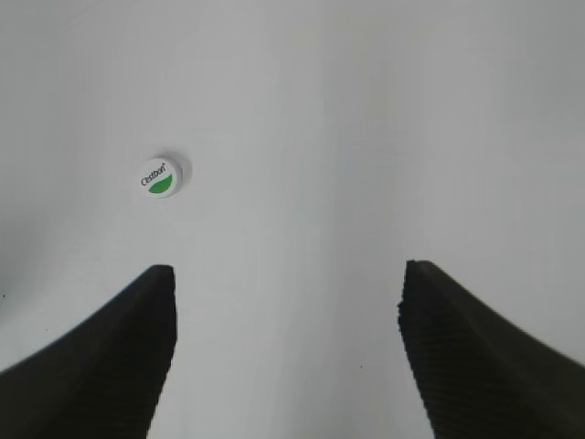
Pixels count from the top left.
**Question:** Can you confirm the cap at (162, 176) lies to the right of the end effector?
**Answer:** no

**Question:** How far to go forward till I'm level with the cap at (162, 176) in cm? Number only.
**Answer:** 21.7

